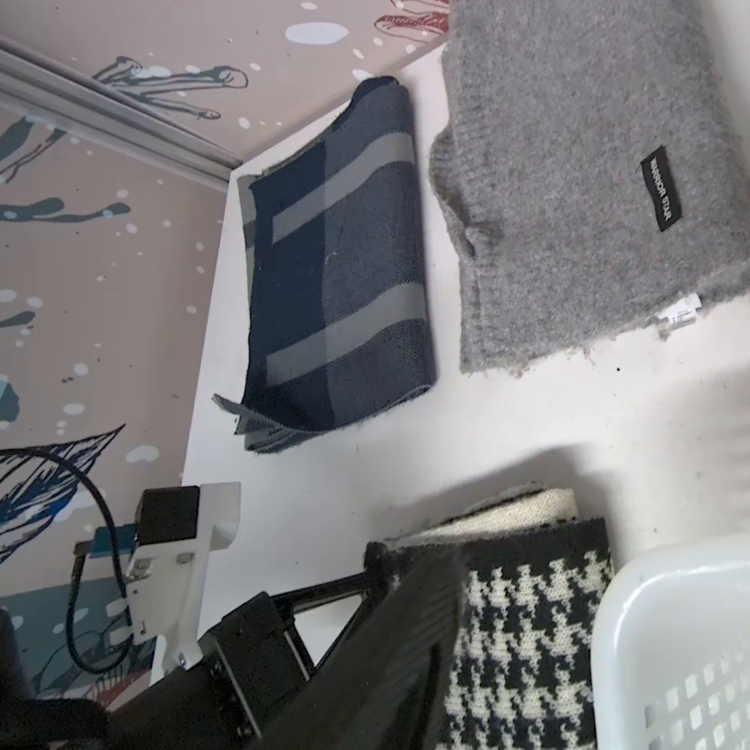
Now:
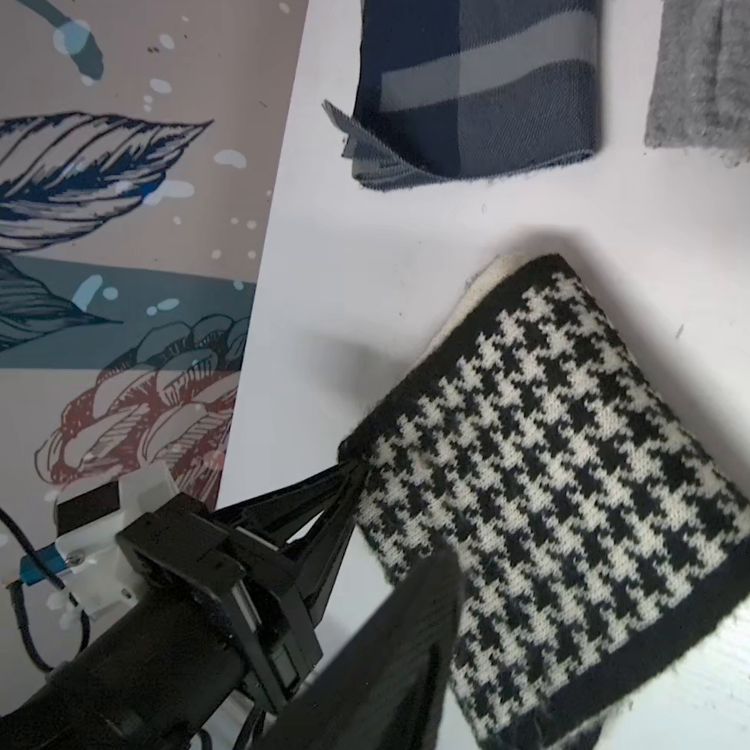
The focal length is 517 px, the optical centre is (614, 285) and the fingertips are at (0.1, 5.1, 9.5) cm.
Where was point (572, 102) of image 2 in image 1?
[408, 351]
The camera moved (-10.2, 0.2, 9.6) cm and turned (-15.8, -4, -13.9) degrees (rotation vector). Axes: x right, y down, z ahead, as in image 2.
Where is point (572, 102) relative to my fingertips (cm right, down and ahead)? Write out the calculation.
Same point in image 1: (408, 351)
Lens distortion: small
With the camera's turn undone = (408, 351) rotated by (15.8, 4, 13.9) degrees = (453, 162)
Disparity in x = 453 - 572 = -119 px
Pixels from centre = 453 - 614 = -161 px
Depth = (focal length * move right - pixels from centre * move ahead) / disparity = (517 * (-10.2) - (-161) * 9.6) / (-119) = (-5273.4 - (-1545.6)) / (-119) = -3727.8 / (-119) = 31.3 cm
Right of the camera ~ -2.6 cm
Down from the camera ~ -10.4 cm
From the fingertips = (right, down, depth) - fingertips = (-2.6, -10.4, 31.3) - (0.1, 5.1, 9.5) = (-2.7, -15.5, 21.8) cm
Would closing now pinch that exact spot? no
